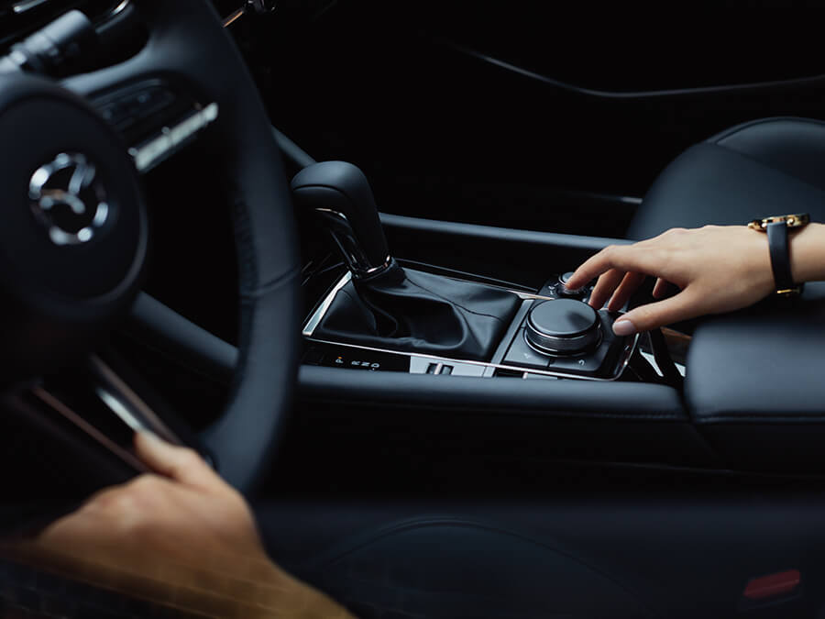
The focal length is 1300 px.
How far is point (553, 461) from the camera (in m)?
0.83
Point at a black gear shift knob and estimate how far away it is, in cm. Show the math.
Position in the image: (346, 214)
Endpoints: (313, 164), (382, 270)
Size in the image = √((382 − 313)² + (270 − 164)²) = 126 px
Real size ≈ 9.1 cm
Distance from the camera = focal length × real size / size in the image = 1300 × 9.1 / 126 = 93.9 cm
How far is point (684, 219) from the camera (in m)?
1.00
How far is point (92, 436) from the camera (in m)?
0.64
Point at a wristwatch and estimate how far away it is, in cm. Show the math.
Position in the image: (781, 248)
Endpoints: (777, 215), (786, 295)
Size in the image = √((786 − 777)² + (295 − 215)²) = 81 px
Real size ≈ 5.2 cm
Distance from the camera = focal length × real size / size in the image = 1300 × 5.2 / 81 = 83.5 cm
